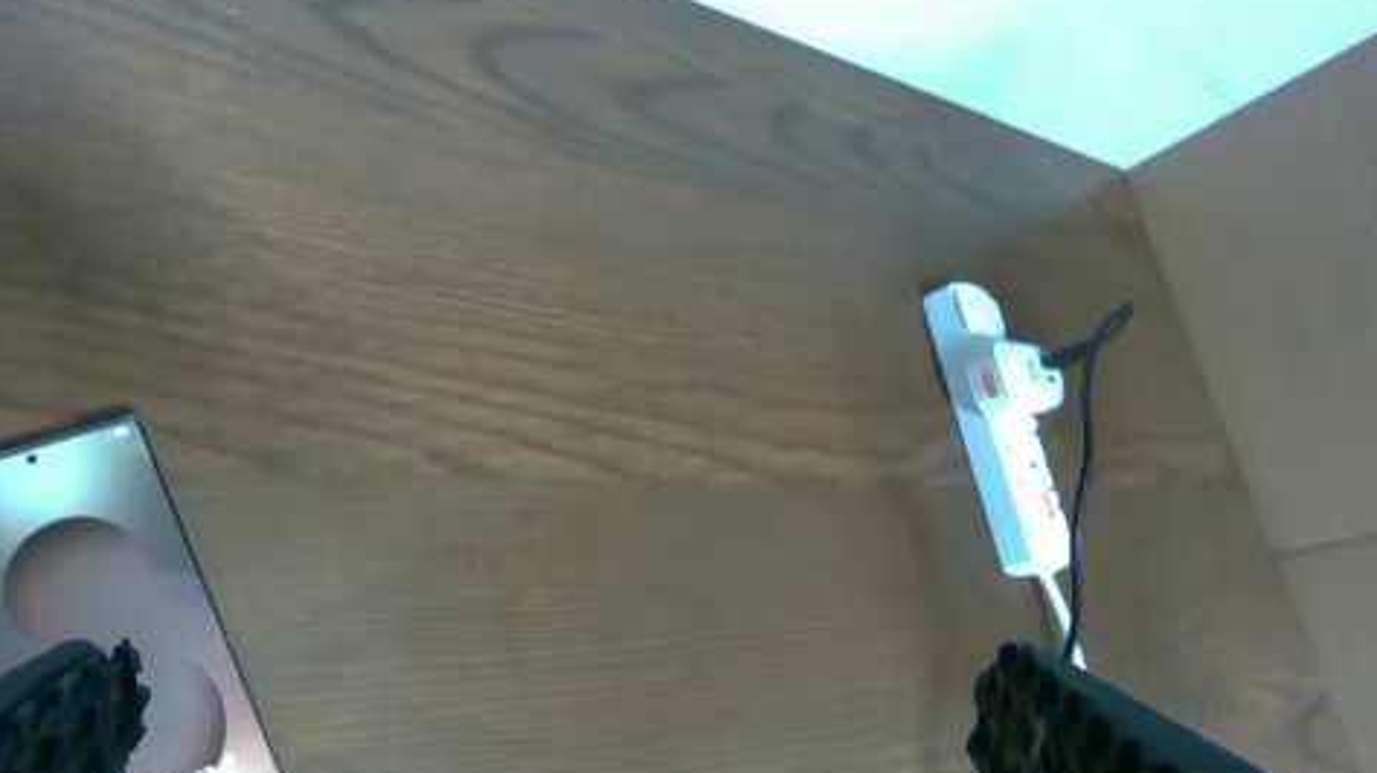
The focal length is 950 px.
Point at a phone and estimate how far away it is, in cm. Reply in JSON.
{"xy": [45, 518], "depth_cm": 31.8}
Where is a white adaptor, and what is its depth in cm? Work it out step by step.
Pixel: (1000, 379)
Opposite edges: (974, 286), (1061, 569)
Apparent span = √((1061 − 974)² + (569 − 286)²) = 296 px
Physical span ≈ 20.1 cm
Distance = focal length × physical span / apparent span = 950 × 20.1 / 296 = 64.5 cm
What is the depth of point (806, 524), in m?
0.536
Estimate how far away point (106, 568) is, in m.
0.324
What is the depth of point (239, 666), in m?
0.345
